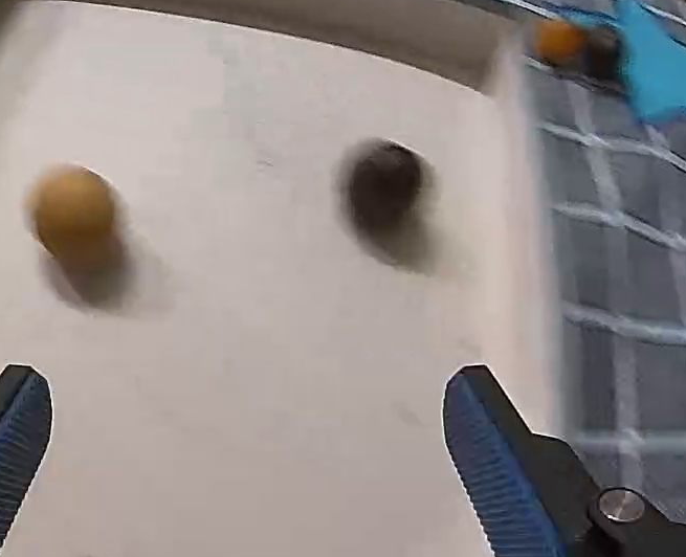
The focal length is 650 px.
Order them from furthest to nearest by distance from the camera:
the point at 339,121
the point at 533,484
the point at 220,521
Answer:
the point at 339,121
the point at 220,521
the point at 533,484

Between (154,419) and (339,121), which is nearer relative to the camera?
(154,419)

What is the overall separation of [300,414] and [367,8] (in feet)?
0.519

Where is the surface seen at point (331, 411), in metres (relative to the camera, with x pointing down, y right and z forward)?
(0.037, -0.003, 0.176)

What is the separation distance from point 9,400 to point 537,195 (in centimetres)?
16.3

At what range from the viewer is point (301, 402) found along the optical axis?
17.5cm

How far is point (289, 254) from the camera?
0.195m

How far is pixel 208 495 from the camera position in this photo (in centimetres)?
15.7

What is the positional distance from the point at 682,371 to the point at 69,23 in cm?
26.8

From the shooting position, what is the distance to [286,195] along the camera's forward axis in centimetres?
20.5

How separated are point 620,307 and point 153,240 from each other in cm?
16.5

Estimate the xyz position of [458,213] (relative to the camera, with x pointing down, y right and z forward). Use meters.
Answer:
(-0.022, 0.040, 0.220)

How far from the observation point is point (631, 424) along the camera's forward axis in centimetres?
20.2

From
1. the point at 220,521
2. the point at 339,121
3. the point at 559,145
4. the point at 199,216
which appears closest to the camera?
the point at 220,521

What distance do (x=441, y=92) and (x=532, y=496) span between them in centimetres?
19.4

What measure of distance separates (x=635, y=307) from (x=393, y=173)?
0.110 metres

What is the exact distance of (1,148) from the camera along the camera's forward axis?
0.608ft

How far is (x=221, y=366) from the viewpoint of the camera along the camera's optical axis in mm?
173

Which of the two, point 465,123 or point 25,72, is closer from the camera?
point 25,72

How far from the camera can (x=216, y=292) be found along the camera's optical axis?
0.600 feet

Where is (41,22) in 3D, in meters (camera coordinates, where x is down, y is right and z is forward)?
(-0.098, -0.115, 0.214)

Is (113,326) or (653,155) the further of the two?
(653,155)

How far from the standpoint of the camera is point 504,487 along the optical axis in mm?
93
